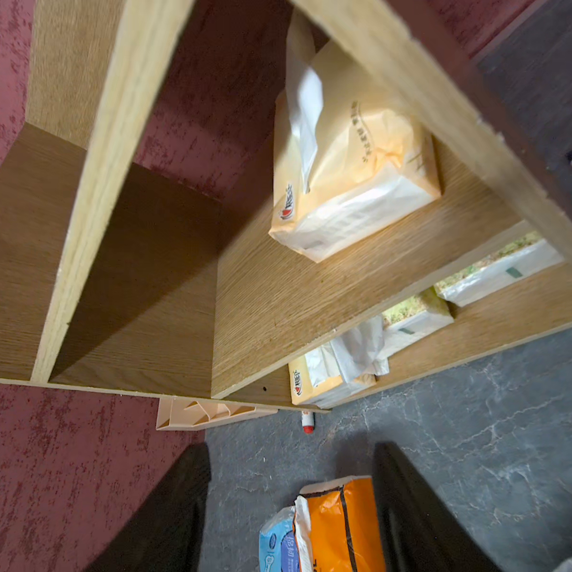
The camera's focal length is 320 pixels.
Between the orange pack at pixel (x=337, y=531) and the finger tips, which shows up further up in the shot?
The finger tips
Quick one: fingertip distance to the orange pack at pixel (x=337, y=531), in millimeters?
248 mm
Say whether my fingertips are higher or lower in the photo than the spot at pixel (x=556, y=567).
Higher
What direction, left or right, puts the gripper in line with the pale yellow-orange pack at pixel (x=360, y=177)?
Right
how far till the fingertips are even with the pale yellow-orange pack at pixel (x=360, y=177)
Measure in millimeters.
107 mm
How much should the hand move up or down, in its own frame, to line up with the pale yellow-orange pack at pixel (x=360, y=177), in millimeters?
Up: 58 mm
